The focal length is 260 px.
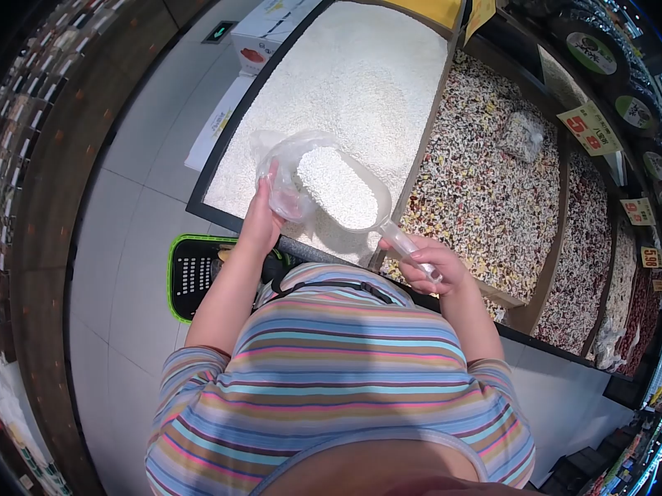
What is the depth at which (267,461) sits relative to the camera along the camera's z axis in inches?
4.92

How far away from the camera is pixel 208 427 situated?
0.483 feet

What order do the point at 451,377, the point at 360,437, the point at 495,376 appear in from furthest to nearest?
the point at 495,376 > the point at 451,377 > the point at 360,437

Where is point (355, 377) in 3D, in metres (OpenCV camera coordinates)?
(0.022, 0.113, 0.202)

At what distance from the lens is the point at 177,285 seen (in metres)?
0.93

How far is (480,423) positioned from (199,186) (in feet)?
1.94

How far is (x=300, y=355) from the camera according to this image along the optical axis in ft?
0.73

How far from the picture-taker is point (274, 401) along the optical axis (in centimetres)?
17.5

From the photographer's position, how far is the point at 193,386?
7.33 inches

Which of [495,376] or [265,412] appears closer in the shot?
[265,412]

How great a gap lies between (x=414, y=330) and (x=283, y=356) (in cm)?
14.3

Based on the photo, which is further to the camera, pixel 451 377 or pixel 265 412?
pixel 451 377

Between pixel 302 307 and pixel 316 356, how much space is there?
5.9 cm

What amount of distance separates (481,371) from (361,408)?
224 mm

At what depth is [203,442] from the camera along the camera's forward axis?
0.14 m

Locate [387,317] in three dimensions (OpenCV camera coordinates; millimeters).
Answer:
(62, 77, 271)

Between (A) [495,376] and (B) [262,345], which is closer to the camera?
(B) [262,345]

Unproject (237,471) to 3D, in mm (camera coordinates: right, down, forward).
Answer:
(-68, 159, 119)

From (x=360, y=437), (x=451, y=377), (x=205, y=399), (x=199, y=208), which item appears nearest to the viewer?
(x=360, y=437)

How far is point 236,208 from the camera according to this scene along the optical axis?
48.4cm

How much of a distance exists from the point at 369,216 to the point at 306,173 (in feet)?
0.40

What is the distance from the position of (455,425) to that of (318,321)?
169mm

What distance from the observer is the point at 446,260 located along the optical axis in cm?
32.9
